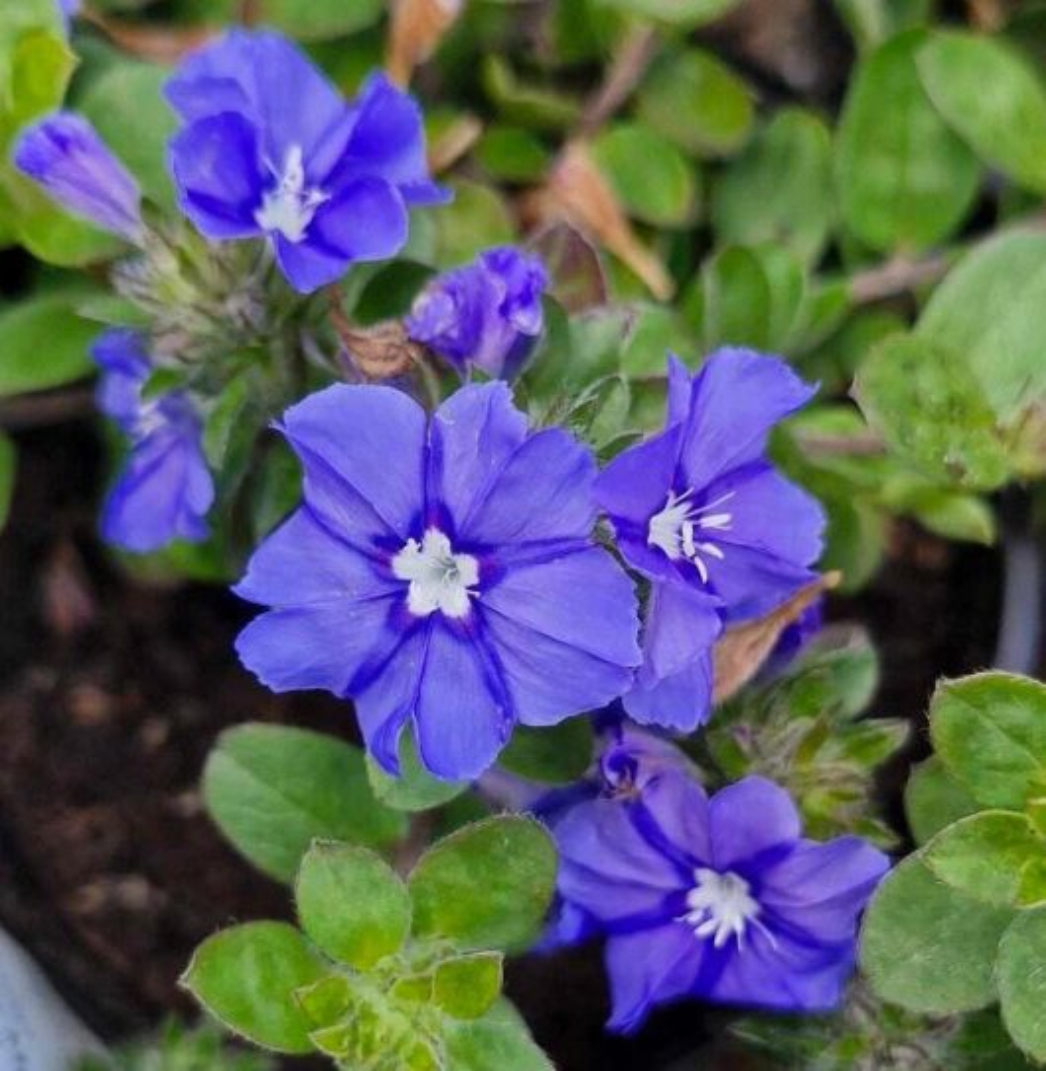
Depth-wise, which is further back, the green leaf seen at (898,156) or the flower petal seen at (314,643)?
The green leaf
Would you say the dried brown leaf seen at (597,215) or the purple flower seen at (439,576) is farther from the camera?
The dried brown leaf
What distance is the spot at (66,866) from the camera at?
Roughly 9 inches
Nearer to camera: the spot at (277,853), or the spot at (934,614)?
The spot at (277,853)
